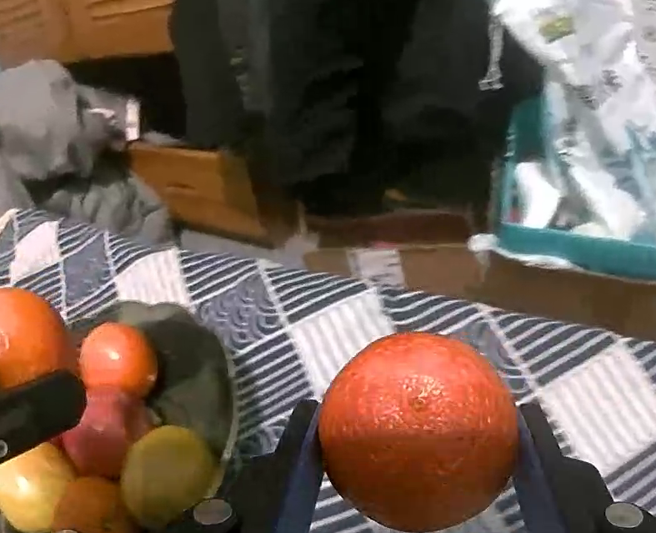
How distant is the yellow-green fruit at [165, 474] from the spot at [87, 76]? Answer: 39.0 inches
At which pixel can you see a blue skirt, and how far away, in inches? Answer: blue skirt not visible
